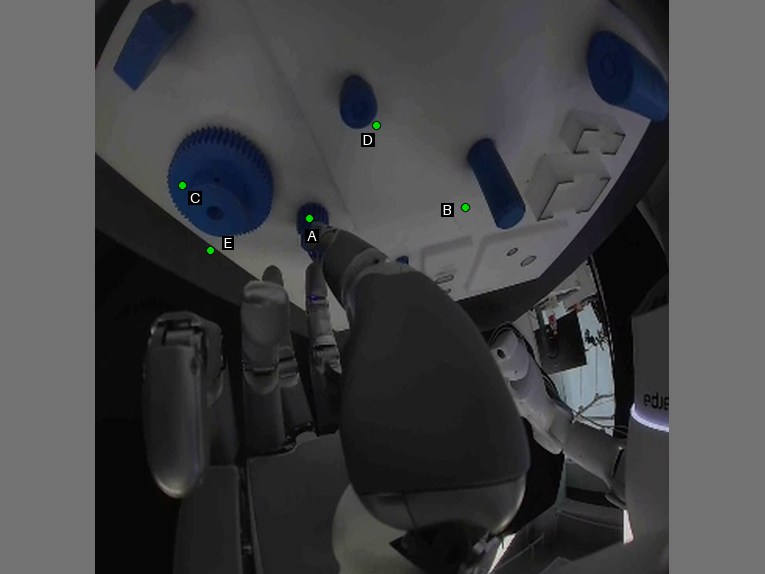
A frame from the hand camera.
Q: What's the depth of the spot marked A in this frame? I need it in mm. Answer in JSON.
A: {"result_mm": 126}
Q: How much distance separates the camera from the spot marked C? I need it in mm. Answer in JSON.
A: {"result_mm": 74}
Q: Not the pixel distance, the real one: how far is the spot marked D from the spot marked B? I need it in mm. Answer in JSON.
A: {"result_mm": 104}
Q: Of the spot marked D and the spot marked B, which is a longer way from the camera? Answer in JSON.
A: {"result": "spot marked B"}
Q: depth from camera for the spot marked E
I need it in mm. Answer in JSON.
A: {"result_mm": 134}
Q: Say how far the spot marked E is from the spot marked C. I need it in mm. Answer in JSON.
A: {"result_mm": 73}
